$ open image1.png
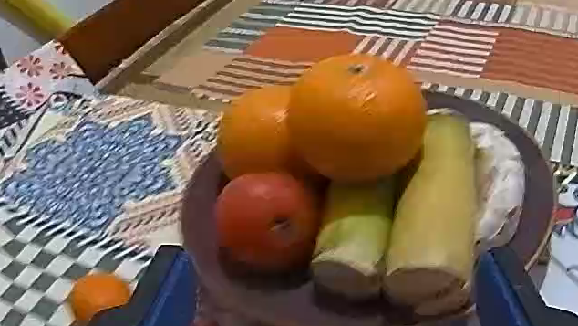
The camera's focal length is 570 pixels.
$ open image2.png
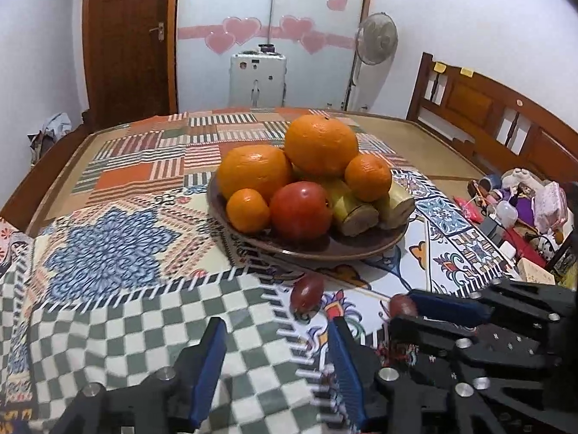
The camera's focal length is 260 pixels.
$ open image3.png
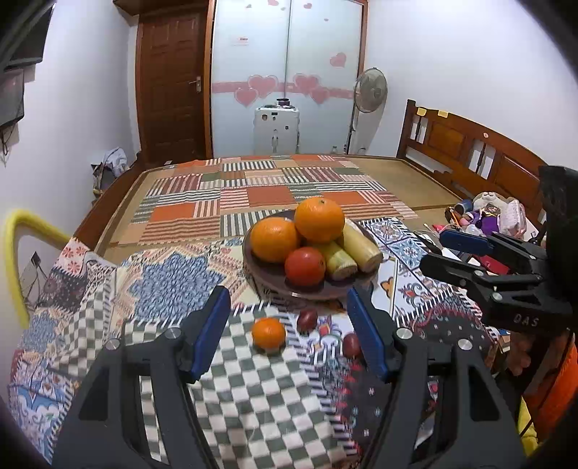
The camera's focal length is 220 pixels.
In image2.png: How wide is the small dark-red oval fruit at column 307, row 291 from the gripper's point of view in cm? 2.0 cm
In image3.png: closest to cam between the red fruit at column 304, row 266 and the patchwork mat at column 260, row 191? The red fruit
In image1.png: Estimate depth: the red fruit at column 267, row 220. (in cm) 24.3 cm
